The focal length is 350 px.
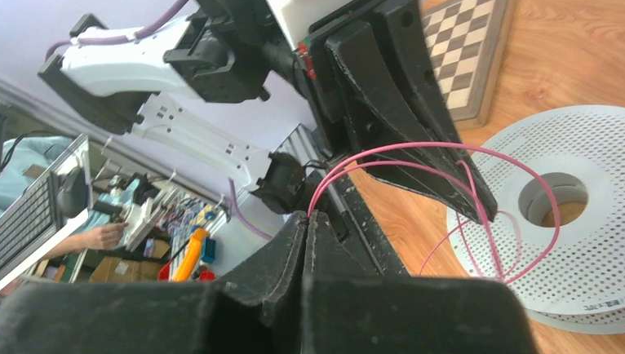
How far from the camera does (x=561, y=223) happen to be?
1.128 ft

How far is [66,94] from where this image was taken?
409 mm

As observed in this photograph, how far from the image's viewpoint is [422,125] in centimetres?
18.4

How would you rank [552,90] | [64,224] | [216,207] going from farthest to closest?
[216,207] > [64,224] > [552,90]

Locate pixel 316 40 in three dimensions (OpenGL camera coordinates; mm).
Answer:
(2, 64, -165)

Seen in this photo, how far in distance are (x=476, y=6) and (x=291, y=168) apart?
16.01 inches

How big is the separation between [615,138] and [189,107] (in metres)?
0.746

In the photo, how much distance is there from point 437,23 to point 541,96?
0.271 metres

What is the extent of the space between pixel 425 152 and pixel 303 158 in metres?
0.619

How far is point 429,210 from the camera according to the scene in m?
0.476

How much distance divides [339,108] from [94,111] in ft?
1.216

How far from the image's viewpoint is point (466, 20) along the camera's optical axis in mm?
573

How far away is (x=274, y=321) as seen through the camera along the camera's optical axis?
0.057 metres

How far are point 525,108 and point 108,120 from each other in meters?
0.533

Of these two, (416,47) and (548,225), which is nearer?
(416,47)

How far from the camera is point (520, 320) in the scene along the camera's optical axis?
0.102 ft

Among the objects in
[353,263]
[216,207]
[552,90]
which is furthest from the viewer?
[216,207]

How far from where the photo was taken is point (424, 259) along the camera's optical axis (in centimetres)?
44.5

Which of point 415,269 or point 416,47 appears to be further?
point 415,269

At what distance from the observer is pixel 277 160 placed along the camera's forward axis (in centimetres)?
56.6

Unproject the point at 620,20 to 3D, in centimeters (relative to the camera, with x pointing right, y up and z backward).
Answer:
(36.7, 18.6, -40.5)

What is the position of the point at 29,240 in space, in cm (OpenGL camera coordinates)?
(-57.9, -13.0, -72.3)

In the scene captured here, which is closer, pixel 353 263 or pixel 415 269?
pixel 353 263
